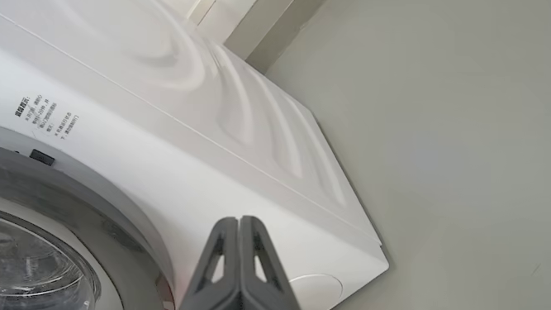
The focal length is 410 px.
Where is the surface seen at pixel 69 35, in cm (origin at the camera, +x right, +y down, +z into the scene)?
(-20.7, -12.0, 39.9)

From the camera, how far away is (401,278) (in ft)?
1.905

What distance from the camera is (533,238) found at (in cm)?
48.3

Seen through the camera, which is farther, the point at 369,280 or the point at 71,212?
the point at 369,280

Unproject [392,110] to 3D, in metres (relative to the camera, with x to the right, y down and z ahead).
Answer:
(0.210, -0.078, 0.780)

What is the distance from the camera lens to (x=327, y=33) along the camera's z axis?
1.119 m

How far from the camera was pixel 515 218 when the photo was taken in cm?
51.1

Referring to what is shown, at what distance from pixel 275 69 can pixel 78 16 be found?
2.762 ft

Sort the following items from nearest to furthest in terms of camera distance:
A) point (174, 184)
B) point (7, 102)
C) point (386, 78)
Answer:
point (7, 102), point (174, 184), point (386, 78)

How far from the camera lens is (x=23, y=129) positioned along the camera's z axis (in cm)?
34.7

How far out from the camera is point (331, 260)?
535 millimetres

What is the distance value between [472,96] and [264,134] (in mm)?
319

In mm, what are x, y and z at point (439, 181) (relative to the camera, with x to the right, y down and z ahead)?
(237, 41, 619)

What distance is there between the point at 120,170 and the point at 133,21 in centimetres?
26.2

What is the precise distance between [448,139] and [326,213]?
239 millimetres

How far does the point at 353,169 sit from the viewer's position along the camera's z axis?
2.527 feet

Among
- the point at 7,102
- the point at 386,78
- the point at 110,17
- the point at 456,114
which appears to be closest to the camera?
the point at 7,102

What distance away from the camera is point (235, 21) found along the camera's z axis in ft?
4.562

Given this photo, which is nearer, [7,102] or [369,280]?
[7,102]

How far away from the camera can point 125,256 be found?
0.399m

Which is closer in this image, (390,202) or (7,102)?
(7,102)

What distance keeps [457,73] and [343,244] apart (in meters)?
0.366

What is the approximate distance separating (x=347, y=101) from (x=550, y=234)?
1.612ft
